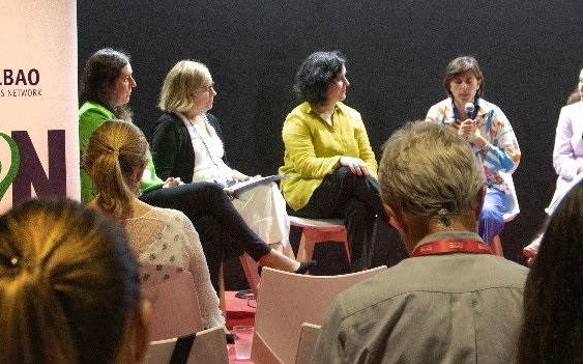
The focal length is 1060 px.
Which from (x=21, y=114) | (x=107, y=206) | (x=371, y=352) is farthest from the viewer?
(x=21, y=114)

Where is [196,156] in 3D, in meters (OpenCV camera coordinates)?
(-0.51, -0.14, 5.90)

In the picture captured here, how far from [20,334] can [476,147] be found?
5.27 meters

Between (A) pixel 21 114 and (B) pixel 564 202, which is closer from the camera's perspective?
(B) pixel 564 202

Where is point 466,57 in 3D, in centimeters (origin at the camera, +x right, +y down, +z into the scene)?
(111, -79, 663)

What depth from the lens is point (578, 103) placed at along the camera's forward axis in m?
6.42

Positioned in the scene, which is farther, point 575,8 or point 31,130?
point 575,8

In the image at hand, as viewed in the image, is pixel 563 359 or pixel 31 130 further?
pixel 31 130

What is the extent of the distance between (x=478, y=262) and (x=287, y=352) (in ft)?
4.95

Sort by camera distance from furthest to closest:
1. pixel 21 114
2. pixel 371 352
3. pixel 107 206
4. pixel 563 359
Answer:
pixel 21 114, pixel 107 206, pixel 371 352, pixel 563 359

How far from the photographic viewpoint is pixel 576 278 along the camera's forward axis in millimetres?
1225

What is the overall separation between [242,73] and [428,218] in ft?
14.8

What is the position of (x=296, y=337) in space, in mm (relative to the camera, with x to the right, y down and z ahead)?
(21, 514, 3561)

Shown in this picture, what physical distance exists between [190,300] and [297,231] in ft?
12.1

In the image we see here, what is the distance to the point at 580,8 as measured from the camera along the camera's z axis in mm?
6901

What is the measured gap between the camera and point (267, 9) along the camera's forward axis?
6772 mm

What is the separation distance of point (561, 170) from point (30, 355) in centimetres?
545

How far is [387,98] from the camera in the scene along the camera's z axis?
6914mm

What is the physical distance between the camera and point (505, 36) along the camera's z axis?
272 inches

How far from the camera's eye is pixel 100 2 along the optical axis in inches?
262

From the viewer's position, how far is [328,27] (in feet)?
22.4

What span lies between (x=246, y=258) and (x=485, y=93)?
2192 mm

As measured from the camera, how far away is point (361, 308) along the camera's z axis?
2089 millimetres
